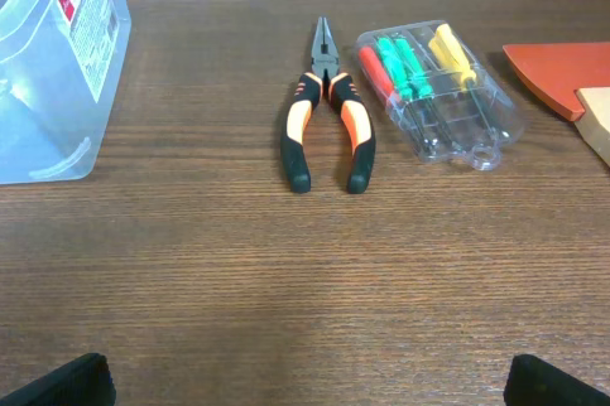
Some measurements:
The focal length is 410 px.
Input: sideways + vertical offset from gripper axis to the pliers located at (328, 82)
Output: 1.3 centimeters right, then 4.4 centimeters up.
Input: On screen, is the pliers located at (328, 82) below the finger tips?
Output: No.
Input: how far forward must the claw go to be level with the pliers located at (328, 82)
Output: 22.0 centimeters.
